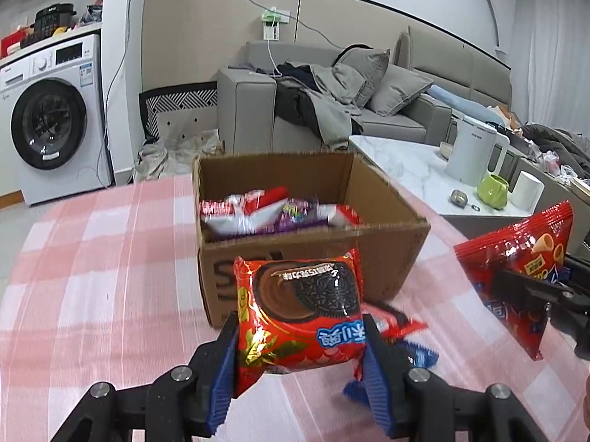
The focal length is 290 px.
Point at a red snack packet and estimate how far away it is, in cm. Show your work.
Pixel: (299, 314)
Opposite edges: (239, 327), (361, 318)
Apparent span = sqrt((361 - 239)^2 + (327 - 318)^2) = 122 px
Actual span ≈ 4.7 cm
Depth = focal length * actual span / apparent span = 290 * 4.7 / 122 = 11.2 cm
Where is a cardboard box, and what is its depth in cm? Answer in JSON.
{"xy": [391, 237], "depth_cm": 25.9}
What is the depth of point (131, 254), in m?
0.341
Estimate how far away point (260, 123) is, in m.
1.319
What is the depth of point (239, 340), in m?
0.101
